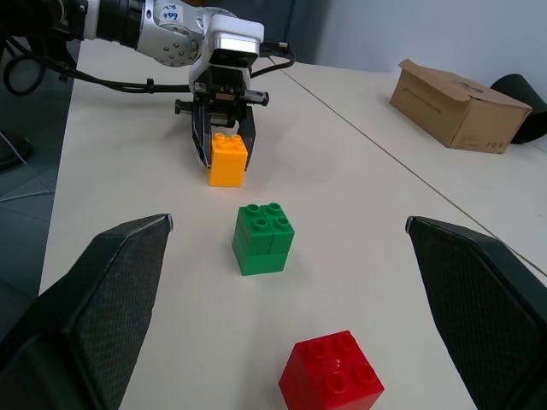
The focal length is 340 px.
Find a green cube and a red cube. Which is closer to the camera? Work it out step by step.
Green cube: at (262, 237), depth ≈ 21.6 cm
Red cube: at (332, 375), depth ≈ 14.2 cm
Compare the depths: 14.2 < 21.6
Closer to the camera: red cube
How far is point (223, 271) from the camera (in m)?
0.23
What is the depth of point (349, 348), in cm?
15.5
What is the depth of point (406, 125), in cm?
58.7
